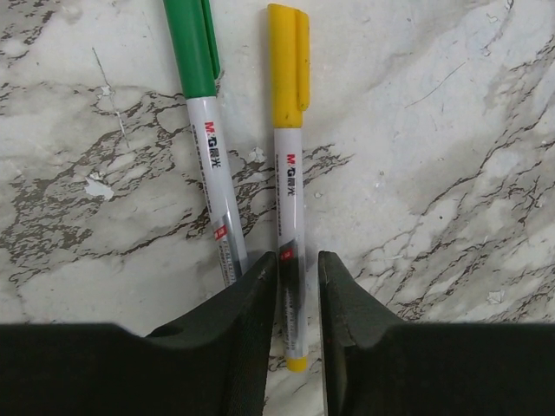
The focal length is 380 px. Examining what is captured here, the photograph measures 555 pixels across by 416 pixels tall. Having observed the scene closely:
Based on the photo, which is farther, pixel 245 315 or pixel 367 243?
pixel 367 243

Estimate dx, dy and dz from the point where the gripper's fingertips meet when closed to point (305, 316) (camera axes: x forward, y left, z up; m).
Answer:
(0.005, -0.003, -0.024)

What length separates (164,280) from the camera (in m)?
0.145

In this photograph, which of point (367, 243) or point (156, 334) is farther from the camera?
point (367, 243)

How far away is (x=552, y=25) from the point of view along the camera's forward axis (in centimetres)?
16.4

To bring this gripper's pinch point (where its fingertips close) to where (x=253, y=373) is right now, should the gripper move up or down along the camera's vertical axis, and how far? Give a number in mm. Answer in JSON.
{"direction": "down", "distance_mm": 18}

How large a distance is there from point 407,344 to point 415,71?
0.146 meters

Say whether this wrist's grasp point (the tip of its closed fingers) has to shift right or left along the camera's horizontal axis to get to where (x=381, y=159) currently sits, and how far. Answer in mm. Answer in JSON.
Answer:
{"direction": "right", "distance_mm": 36}

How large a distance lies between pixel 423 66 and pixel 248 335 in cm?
13.1

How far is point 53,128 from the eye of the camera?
0.127 metres

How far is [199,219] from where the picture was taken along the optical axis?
0.470ft

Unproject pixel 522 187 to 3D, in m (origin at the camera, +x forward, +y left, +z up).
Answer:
(0.178, -0.124, 0.010)

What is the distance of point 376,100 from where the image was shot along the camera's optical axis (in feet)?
0.493

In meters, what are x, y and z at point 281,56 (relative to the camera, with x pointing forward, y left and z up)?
(0.129, -0.002, 0.052)

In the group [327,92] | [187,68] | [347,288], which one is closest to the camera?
[347,288]

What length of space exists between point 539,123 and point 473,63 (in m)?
0.050

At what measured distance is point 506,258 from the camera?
0.185 metres

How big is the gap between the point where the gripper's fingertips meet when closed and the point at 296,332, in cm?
3.1

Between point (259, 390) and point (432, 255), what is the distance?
11.0 cm

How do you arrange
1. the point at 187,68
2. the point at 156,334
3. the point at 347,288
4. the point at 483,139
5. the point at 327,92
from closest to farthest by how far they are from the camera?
the point at 156,334
the point at 347,288
the point at 187,68
the point at 327,92
the point at 483,139

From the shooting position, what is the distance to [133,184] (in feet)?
0.445

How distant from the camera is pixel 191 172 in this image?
0.139 metres

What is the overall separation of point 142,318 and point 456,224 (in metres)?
0.143

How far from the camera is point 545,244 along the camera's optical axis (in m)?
0.190

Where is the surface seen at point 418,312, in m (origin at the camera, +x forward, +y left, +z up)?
(0.177, -0.069, -0.051)

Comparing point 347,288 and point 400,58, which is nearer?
point 347,288

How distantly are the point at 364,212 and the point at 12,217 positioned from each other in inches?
4.95
